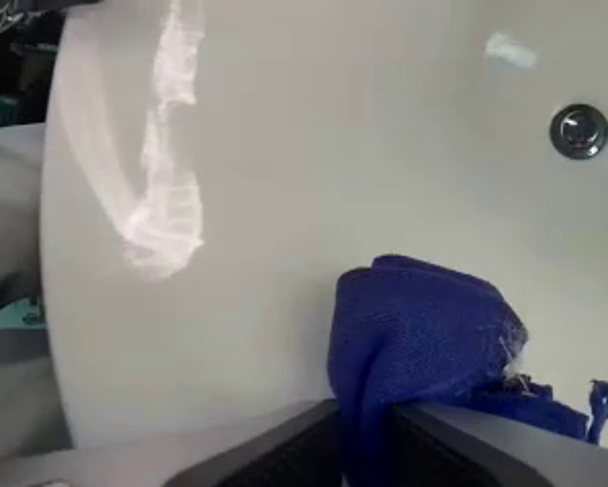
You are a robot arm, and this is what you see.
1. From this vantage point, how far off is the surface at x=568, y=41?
25.4 centimeters
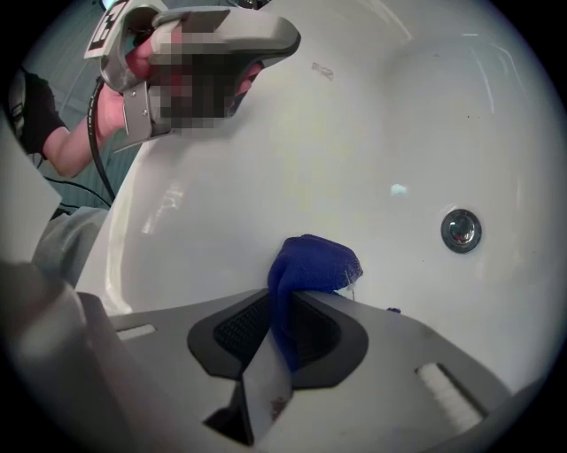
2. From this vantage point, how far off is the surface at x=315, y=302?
8.0 centimeters
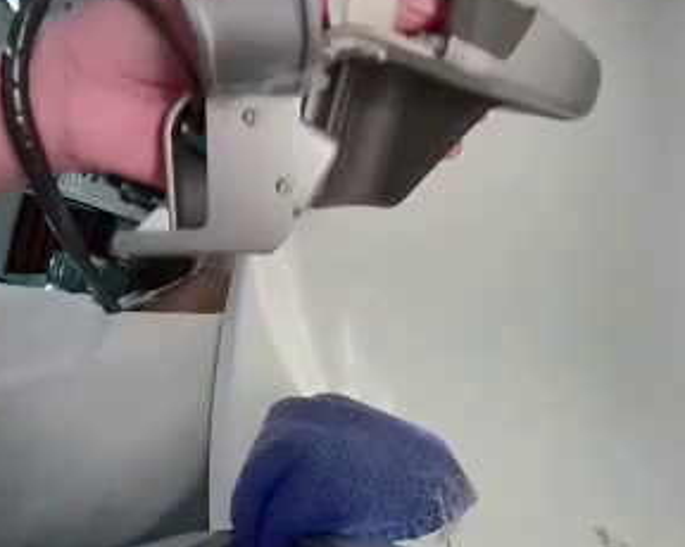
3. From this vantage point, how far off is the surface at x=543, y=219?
35.4 centimeters
